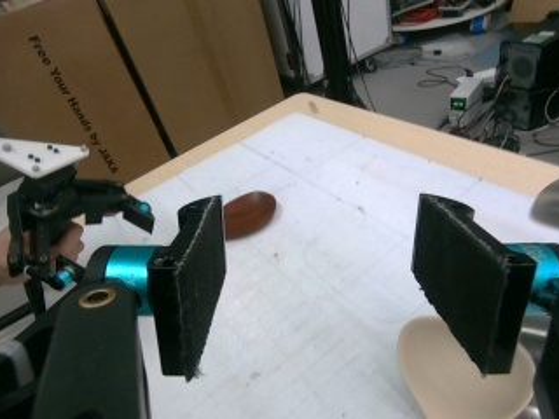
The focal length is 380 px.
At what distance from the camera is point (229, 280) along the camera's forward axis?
433mm

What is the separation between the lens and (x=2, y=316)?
1504mm

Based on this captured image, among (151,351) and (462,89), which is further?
(462,89)

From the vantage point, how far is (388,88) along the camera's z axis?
7.519 feet

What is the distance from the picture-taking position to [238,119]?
2.26 meters

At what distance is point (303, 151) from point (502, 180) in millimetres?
289

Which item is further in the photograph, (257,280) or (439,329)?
(257,280)

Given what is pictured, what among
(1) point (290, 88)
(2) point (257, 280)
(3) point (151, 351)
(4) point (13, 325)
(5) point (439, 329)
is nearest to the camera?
(5) point (439, 329)

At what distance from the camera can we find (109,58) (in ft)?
5.95

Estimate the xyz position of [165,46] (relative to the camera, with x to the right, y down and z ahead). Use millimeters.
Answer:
(-573, -819, 1896)

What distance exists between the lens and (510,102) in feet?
5.20

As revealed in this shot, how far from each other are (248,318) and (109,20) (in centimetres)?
189.4

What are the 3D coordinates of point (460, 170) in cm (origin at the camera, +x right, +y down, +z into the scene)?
(22.8, -5.0, 47.7)

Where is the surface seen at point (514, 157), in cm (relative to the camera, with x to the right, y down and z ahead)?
(31.2, -6.8, 49.9)

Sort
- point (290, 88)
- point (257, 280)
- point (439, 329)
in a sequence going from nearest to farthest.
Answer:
point (439, 329)
point (257, 280)
point (290, 88)

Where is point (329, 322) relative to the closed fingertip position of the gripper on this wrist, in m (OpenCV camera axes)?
(0.037, 0.099, 0.243)

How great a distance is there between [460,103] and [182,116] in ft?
4.59

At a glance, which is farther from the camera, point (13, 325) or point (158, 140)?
point (158, 140)

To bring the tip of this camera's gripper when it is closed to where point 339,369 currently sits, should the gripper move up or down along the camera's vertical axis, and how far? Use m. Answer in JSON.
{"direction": "down", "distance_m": 0.128}

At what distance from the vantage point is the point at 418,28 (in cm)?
262.0

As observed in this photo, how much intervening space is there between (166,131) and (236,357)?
75.21 inches

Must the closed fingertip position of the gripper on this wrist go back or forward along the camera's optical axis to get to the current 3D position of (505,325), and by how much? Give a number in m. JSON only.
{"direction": "back", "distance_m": 0.043}

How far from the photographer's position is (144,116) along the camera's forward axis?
6.573 feet

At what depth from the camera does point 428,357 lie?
0.28 meters

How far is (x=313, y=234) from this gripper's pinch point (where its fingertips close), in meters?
0.35

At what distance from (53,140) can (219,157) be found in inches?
60.00

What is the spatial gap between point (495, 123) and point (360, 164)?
141.2cm
